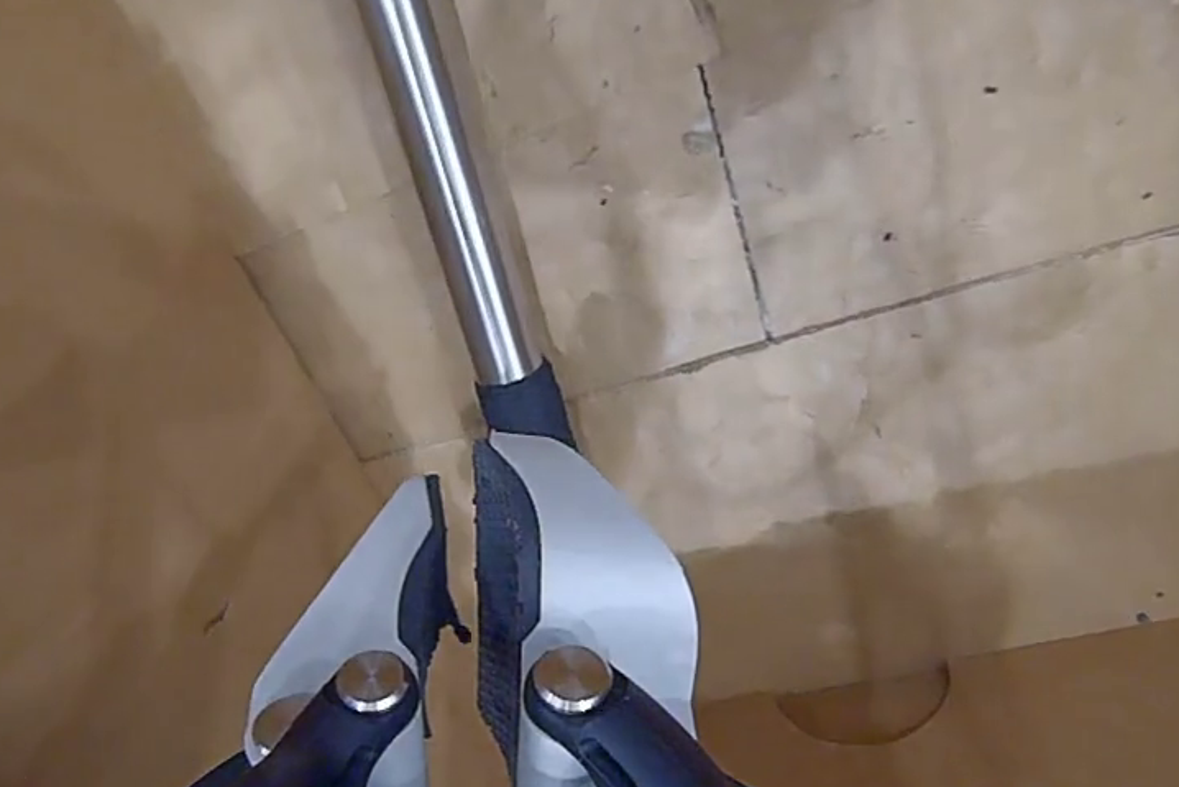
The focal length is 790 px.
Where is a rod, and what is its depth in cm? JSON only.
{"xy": [422, 96], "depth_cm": 14.8}
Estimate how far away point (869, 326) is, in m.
0.17
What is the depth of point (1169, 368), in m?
0.17
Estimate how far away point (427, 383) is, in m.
0.20
